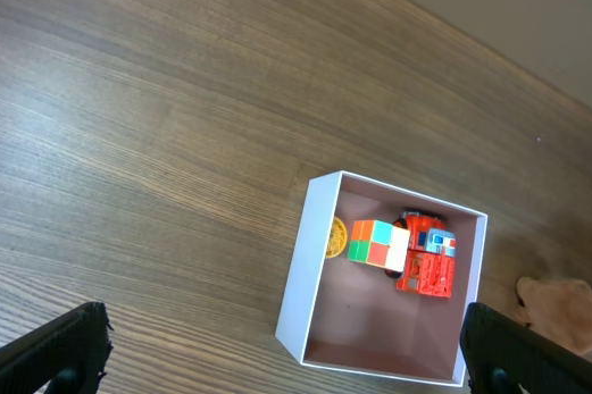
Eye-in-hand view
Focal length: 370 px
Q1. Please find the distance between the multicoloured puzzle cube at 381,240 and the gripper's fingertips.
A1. Around 13.5in, I'd say.

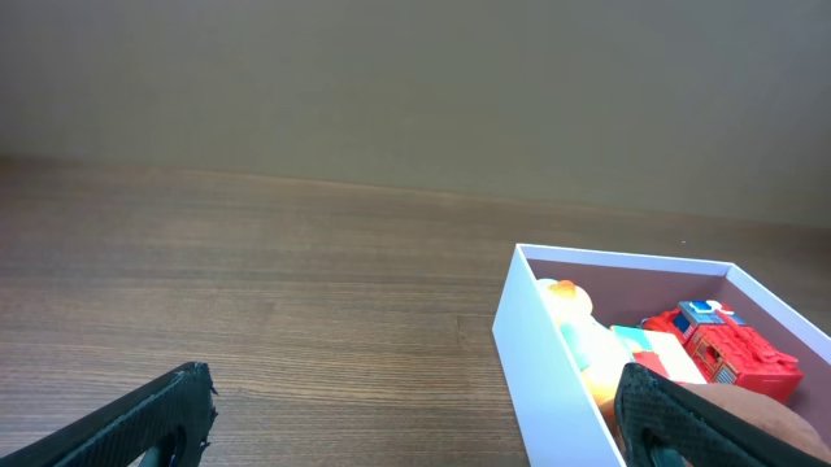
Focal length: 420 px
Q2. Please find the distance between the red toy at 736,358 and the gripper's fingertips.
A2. Around 11.4in, I'd say.

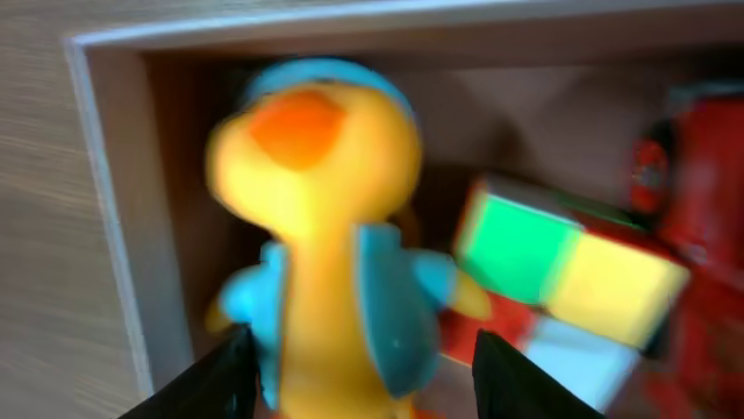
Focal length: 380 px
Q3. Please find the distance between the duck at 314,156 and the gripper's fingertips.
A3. Around 1.9in, I'd say.

